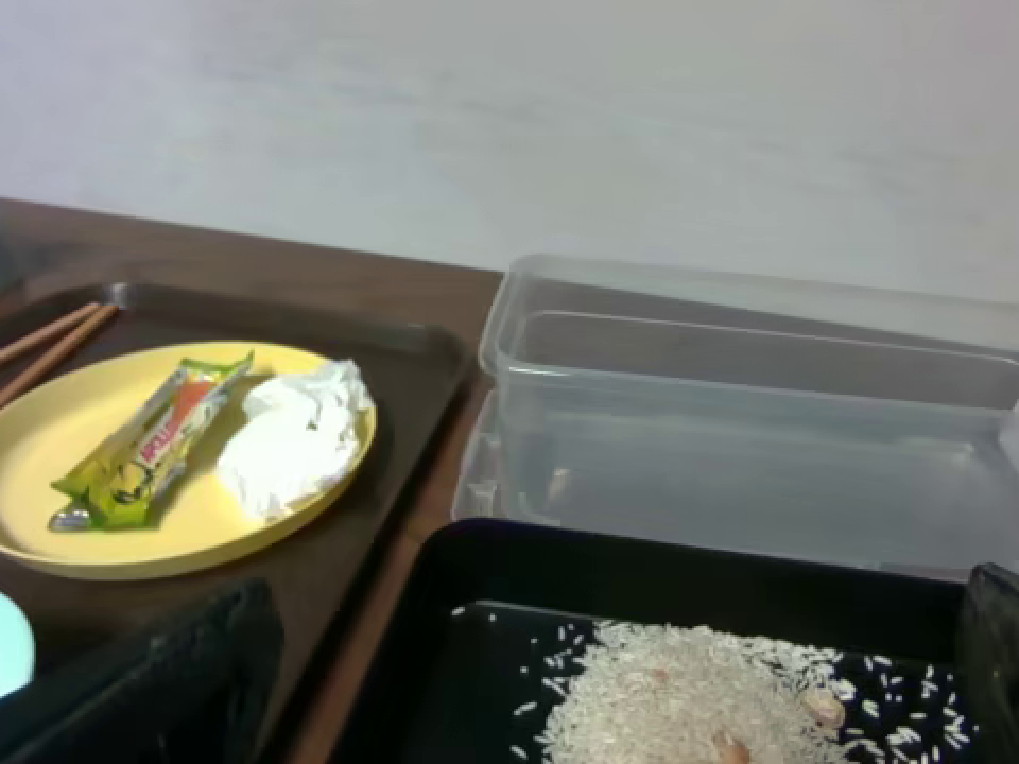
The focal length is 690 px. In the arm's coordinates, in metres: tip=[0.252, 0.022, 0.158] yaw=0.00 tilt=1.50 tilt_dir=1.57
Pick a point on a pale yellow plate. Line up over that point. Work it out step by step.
Pale yellow plate: at (43, 433)
Spot straight below the gripper: below the picture
Offset right in the picture ≈ -0.282 m
Offset up in the picture ≈ 0.228 m
Picture right, in the arm's axes = (cos(yaw), sin(yaw)) = (cos(0.00), sin(0.00)) = (1.000, 0.000)
Picture up, in the arm's axes = (-sin(yaw), cos(yaw)) = (0.000, 1.000)
Move = offset right * picture right + offset up * picture up = -0.282 * (1.000, 0.000) + 0.228 * (0.000, 1.000) = (-0.282, 0.228) m
New position = tip + move = (0.252, 0.022) + (-0.282, 0.228) = (-0.030, 0.250) m
Distance to move = sqrt((-0.282)^2 + 0.228^2) = 0.363 m
Lined up already (within 0.02 m)? 0.363 >= 0.02, so no
